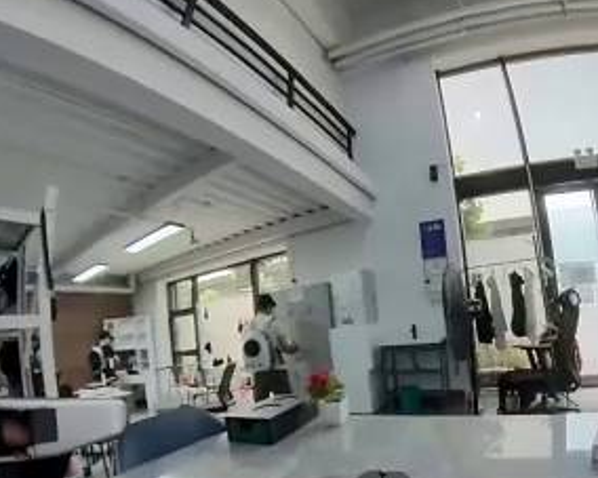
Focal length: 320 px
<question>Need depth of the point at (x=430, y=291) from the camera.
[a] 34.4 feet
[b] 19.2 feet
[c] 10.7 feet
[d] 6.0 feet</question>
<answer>c</answer>
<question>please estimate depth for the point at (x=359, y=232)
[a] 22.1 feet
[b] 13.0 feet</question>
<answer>b</answer>
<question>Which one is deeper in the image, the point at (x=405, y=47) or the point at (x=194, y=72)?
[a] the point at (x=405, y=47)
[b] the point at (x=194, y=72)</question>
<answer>a</answer>
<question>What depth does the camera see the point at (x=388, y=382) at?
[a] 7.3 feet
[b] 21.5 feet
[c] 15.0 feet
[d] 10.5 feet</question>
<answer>d</answer>
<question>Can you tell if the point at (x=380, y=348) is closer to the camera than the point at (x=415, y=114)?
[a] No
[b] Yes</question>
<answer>b</answer>
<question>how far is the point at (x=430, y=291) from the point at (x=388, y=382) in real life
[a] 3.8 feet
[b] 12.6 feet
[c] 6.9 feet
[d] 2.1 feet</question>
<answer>a</answer>
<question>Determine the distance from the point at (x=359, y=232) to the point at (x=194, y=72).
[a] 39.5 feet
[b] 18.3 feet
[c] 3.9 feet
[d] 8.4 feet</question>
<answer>d</answer>
